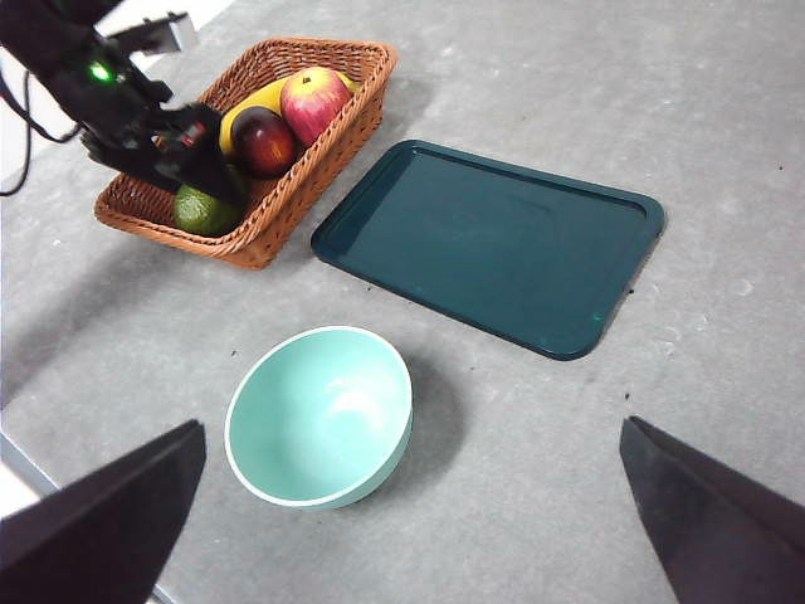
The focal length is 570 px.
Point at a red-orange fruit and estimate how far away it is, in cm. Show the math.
Pixel: (316, 103)
Edges: (288, 125), (335, 71)
Size in the image = √((335 − 288)² + (125 − 71)²) = 72 px
Real size ≈ 6.9 cm
Depth = focal length × real size / size in the image = 570 × 6.9 / 72 = 54.6 cm
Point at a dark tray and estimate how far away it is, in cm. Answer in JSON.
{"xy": [503, 240], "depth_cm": 46.5}
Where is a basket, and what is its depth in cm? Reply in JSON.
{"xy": [320, 144], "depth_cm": 50.6}
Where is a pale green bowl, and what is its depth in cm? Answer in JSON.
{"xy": [321, 417], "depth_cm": 40.1}
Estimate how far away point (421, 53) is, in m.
0.672
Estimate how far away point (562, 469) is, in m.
0.349
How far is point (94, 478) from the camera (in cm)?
9.5
